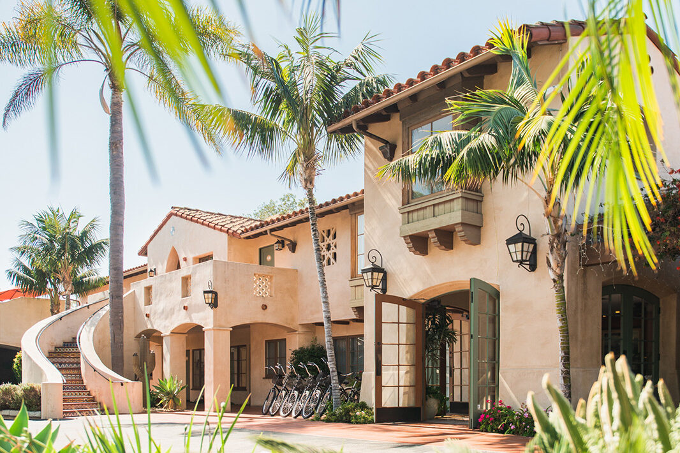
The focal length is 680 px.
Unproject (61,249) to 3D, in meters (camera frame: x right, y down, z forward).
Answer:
(-12.24, 1.00, 29.80)

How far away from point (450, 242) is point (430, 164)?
2479mm

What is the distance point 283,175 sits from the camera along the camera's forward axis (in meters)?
15.6

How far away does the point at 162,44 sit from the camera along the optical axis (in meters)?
0.90

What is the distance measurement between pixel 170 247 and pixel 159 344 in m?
3.43

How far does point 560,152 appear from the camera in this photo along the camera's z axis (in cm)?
875

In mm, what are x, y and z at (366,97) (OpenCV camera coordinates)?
(580, -2814, 14844)

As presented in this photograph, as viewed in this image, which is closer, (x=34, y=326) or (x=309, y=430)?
(x=309, y=430)

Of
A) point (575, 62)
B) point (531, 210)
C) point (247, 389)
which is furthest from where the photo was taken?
point (247, 389)

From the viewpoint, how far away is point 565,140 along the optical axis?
8.47m

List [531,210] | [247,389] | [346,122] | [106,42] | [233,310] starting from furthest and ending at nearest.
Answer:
[247,389] > [233,310] > [346,122] > [531,210] > [106,42]

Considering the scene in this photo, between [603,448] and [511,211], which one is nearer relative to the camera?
[603,448]

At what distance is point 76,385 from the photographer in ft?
55.6

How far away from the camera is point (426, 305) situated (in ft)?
45.5

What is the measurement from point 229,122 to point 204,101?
31cm

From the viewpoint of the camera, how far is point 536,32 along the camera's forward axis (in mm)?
10516

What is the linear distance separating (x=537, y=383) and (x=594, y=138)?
9975 millimetres

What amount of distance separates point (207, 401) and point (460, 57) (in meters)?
10.9

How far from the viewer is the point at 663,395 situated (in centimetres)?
312

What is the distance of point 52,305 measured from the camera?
28922mm

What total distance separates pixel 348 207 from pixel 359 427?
6.88m

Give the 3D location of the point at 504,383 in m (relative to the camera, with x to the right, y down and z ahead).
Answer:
(2.71, 2.57, 11.13)

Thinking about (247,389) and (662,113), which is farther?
(247,389)
